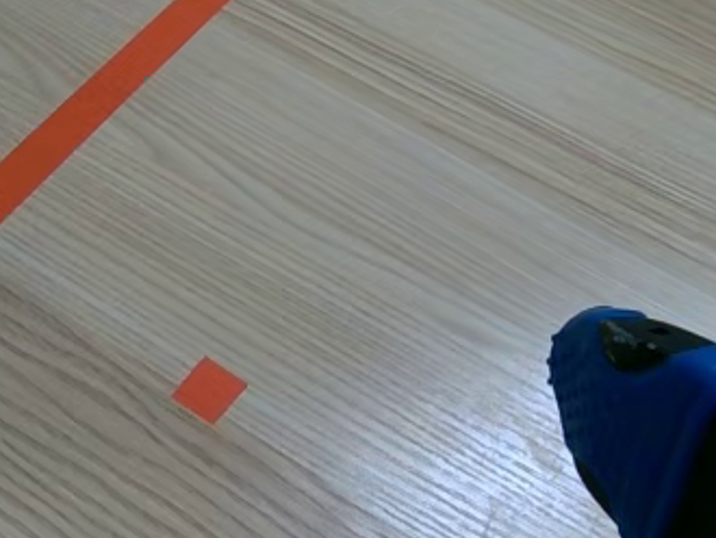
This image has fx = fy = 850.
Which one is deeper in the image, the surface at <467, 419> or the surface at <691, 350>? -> surface at <467, 419>
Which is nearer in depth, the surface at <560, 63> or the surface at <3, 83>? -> surface at <3, 83>
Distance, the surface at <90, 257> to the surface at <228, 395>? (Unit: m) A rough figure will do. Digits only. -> 0.08
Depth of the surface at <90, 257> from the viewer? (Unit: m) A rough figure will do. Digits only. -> 0.32
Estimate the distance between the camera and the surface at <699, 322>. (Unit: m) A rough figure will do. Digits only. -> 0.36
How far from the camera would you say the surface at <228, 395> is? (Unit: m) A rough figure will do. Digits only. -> 0.30
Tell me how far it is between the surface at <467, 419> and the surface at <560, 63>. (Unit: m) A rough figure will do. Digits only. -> 0.19
